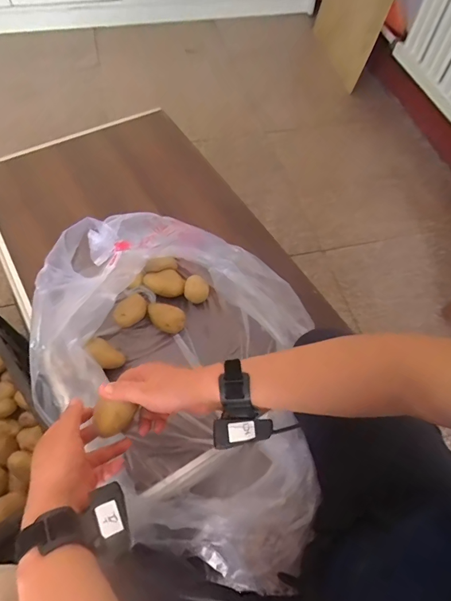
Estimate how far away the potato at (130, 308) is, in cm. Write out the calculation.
Edges: (114, 321), (146, 300)
Real size ≈ 7.5 cm
Apparent size = √((146 − 114)² + (321 − 300)²) = 38 px
Focal length ≈ 370 px
Distance from the camera = focal length × real size ÷ apparent size = 370 × 7.5 ÷ 38 = 73.0 cm
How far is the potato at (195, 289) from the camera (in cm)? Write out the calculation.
Edges: (196, 274), (196, 304)
Real size ≈ 5.9 cm
Apparent size = 304 − 274 = 30 px
Distance from the camera = focal length × real size ÷ apparent size = 370 × 5.9 ÷ 30 = 72.8 cm
